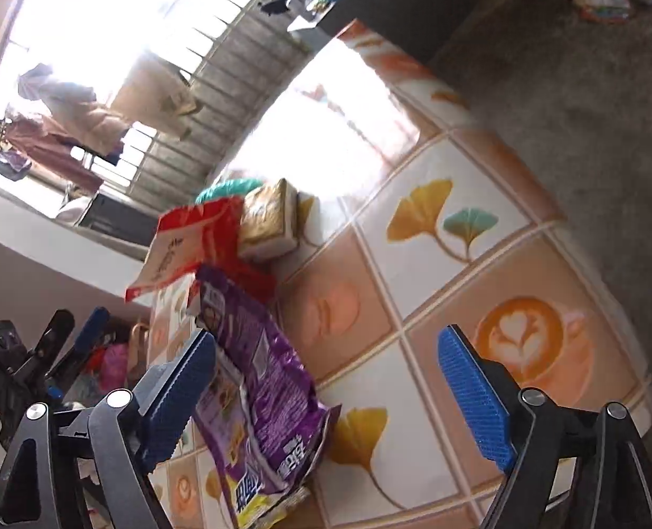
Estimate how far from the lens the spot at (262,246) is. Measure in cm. around 27.2 cm
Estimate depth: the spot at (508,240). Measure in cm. around 14.4 cm
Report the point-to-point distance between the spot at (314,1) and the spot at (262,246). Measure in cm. around 102.5 cm
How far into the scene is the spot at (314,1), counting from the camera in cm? around 82.3 cm
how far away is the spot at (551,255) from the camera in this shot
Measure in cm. around 13.1 cm
